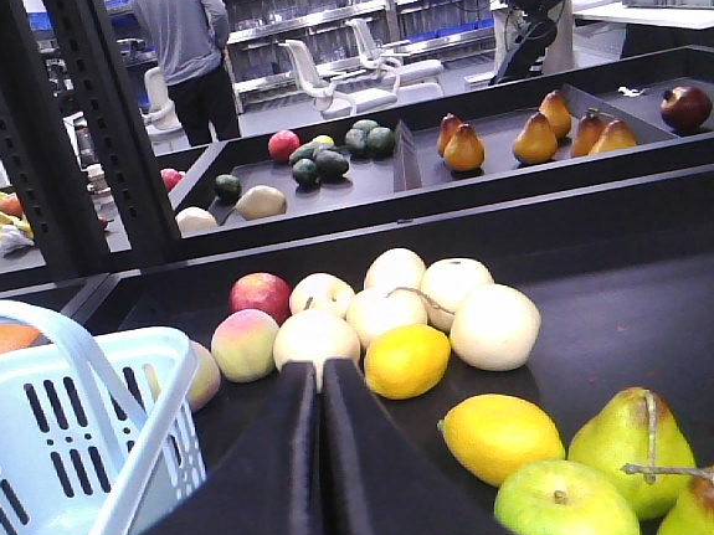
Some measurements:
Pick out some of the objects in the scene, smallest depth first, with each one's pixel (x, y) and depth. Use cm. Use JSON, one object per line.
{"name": "green pear", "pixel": [616, 437], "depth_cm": 38.8}
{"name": "yellow lemon", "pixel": [493, 436], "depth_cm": 43.5}
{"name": "yellow lemon", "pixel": [404, 361], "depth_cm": 55.4}
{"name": "peach", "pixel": [242, 344], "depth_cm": 63.9}
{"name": "red apple", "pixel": [266, 292], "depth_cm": 72.5}
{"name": "brown pear", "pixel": [617, 134], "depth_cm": 93.8}
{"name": "brown pear", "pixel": [590, 127], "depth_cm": 99.7}
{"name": "red apple", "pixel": [684, 108], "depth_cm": 106.1}
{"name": "brown pear", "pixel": [537, 143], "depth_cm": 109.7}
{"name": "brown pear", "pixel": [465, 150], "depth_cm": 113.4}
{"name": "brown pear", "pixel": [553, 106], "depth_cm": 118.6}
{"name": "brown pear", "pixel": [448, 124], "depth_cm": 120.0}
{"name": "red apple", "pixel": [282, 144], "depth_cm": 150.2}

